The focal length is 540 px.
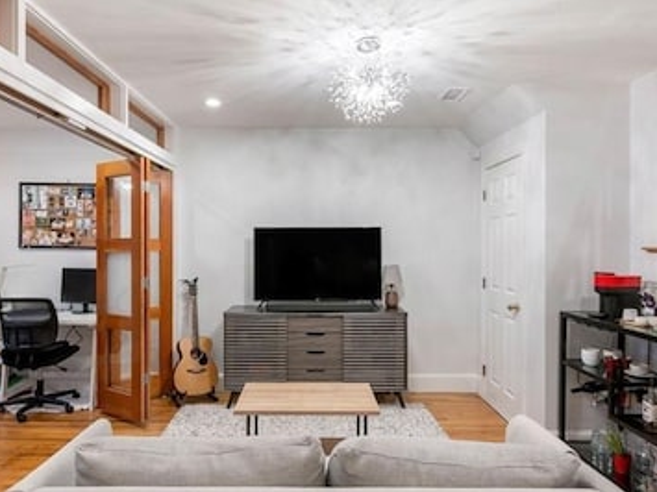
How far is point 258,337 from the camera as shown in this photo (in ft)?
15.0

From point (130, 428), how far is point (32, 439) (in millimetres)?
670

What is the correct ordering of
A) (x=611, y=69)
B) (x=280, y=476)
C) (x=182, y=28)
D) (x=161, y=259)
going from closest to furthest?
(x=280, y=476), (x=182, y=28), (x=611, y=69), (x=161, y=259)

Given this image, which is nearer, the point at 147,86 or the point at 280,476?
the point at 280,476

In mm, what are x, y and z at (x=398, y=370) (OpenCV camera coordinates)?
(580, 1054, 4594)

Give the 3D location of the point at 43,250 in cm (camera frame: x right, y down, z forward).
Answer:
(-274, 4, 504)

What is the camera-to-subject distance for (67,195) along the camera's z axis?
507 centimetres

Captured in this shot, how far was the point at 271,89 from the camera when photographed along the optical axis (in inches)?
148

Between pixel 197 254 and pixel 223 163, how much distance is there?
34.9 inches

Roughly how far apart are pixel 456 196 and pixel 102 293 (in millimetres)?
3235

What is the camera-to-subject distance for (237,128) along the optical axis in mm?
5005

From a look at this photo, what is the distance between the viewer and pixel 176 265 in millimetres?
4983

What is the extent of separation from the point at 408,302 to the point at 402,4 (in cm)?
311

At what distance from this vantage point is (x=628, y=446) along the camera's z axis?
11.4 ft

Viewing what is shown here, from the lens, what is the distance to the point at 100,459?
1550 millimetres

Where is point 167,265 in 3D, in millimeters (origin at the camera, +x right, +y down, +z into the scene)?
(-1473, 176, 4840)

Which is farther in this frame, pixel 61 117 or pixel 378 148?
pixel 378 148

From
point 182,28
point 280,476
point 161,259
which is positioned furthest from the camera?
point 161,259

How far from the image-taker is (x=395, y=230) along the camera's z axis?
5098 millimetres

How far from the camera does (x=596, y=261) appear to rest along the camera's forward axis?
3.86m

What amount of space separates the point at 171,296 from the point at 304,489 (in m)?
3.64

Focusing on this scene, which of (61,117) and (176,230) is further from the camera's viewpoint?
(176,230)

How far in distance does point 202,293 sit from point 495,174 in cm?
285
